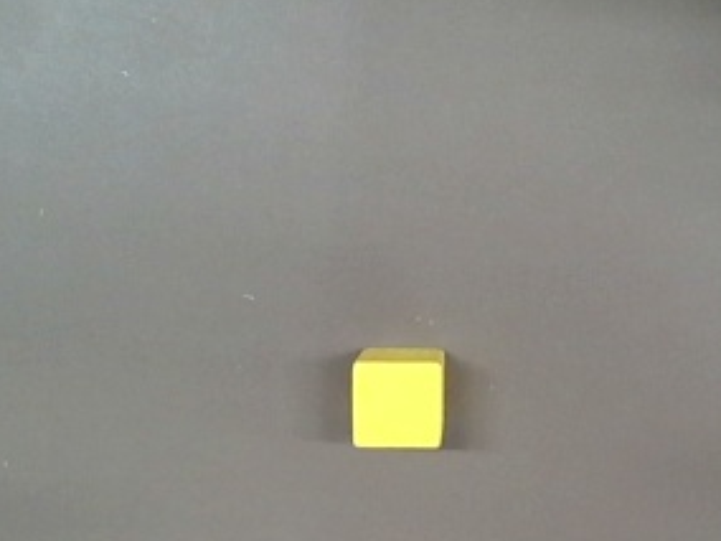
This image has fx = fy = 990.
Operator: gripper aperture needed for the yellow block near 399,382 in cm? Reply in plain English.
Robot: A grasp on the yellow block near 399,382 requires a jaw opening of about 4.9 cm.
Operator: Camera distance of the yellow block near 399,382 in cm? Reply in plain English.
Robot: From where the picture was taken, the yellow block near 399,382 is about 54.4 cm away.
